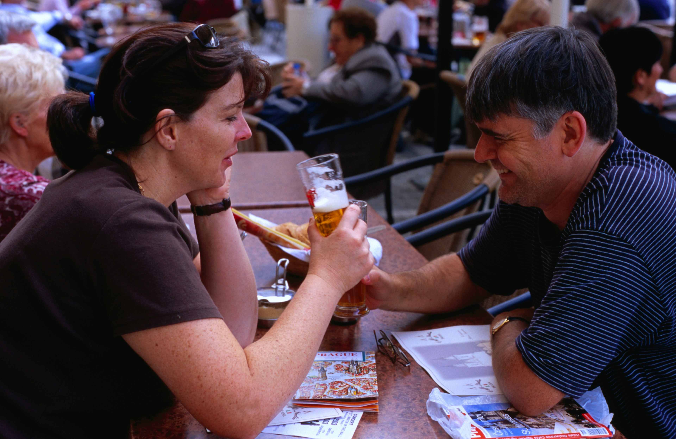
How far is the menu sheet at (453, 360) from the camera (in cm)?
123.8
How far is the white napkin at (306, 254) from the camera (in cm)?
152.5
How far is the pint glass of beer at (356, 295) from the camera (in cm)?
134.6
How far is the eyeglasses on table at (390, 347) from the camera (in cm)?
123.5
